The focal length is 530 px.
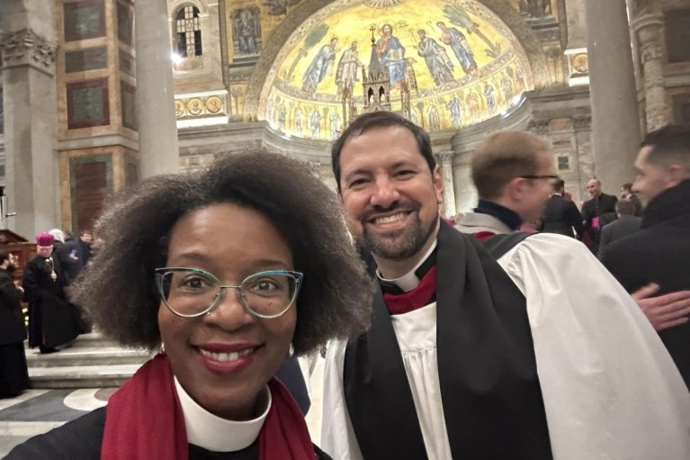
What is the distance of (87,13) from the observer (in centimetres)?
1117

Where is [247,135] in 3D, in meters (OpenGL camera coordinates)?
(-3.50, 3.41, -19.09)

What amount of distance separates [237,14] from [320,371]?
1694 cm

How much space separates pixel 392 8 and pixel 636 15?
11963 mm

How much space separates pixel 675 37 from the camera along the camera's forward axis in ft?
32.4

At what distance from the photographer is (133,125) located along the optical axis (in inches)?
459

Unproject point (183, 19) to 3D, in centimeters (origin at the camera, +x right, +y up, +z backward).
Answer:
(-596, 779, -1959)

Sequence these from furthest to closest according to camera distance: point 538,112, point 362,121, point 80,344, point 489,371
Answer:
point 538,112 → point 80,344 → point 362,121 → point 489,371

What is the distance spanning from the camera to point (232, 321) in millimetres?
1075

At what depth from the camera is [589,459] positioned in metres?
1.32

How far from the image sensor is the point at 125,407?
104cm

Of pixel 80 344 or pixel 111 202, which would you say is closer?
pixel 111 202

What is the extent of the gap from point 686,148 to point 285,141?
1960 cm

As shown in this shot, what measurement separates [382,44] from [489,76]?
4.62 m

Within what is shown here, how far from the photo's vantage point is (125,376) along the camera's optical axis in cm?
615

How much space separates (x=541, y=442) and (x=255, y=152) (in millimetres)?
1070

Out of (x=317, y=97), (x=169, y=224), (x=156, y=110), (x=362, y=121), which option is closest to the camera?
(x=169, y=224)

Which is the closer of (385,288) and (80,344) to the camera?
(385,288)

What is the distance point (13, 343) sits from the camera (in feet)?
19.1

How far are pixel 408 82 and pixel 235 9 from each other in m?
7.88

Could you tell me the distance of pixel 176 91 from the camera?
19281 millimetres

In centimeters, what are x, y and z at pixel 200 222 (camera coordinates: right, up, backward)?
(-31, 2, -115)

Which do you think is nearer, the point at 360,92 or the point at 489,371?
the point at 489,371
